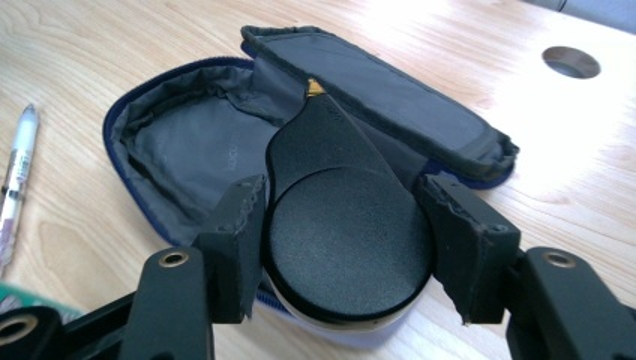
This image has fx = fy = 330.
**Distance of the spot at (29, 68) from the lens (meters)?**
0.30 m

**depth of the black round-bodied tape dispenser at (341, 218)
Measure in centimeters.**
9 cm

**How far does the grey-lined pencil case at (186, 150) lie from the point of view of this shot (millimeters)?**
225 mm

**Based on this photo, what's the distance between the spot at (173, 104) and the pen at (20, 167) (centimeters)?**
11 cm

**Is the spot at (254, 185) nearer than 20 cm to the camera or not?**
Yes

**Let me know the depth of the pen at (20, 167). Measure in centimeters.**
22 cm

